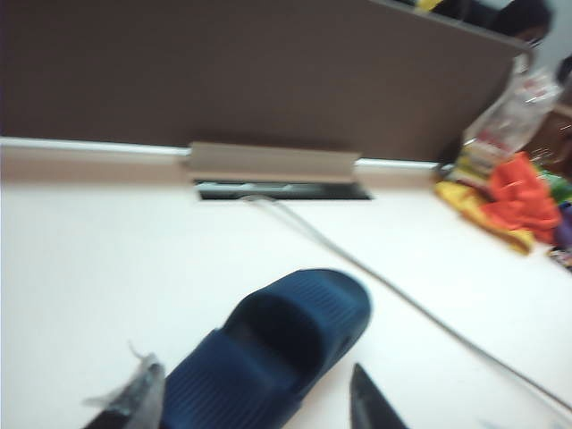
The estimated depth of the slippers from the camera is 0.387 meters.
